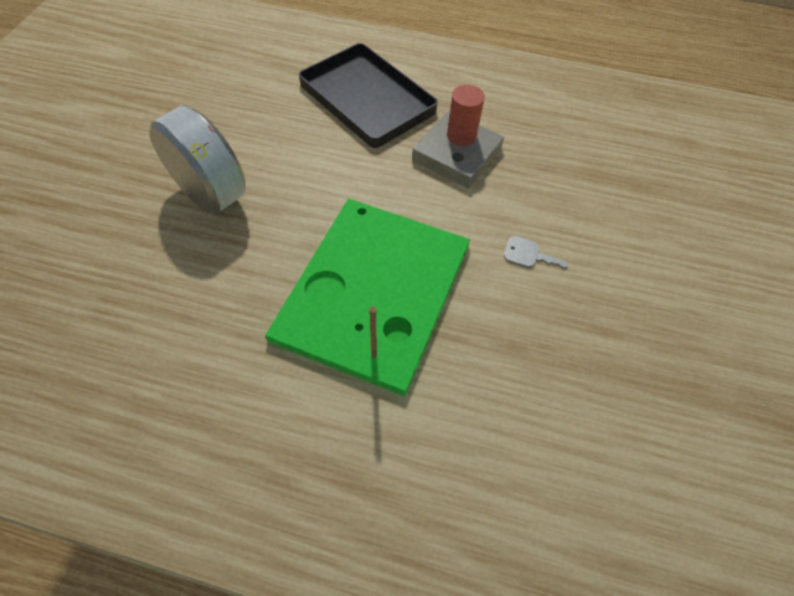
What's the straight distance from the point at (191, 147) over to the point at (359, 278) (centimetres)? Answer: 16
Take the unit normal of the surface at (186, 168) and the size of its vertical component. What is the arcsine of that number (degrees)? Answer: 1
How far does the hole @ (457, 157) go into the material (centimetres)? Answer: 1
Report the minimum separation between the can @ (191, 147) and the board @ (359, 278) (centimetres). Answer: 8
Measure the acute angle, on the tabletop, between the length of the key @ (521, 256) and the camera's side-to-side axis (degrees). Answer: 20
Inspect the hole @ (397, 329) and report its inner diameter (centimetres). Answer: 2
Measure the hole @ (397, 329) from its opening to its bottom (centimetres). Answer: 1
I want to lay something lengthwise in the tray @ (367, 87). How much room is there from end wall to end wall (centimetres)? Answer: 12
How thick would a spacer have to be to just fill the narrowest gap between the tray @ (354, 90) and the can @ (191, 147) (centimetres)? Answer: 13
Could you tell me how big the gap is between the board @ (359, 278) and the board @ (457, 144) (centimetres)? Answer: 6
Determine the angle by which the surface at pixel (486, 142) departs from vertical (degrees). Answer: 90
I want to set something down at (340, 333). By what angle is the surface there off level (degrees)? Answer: 0
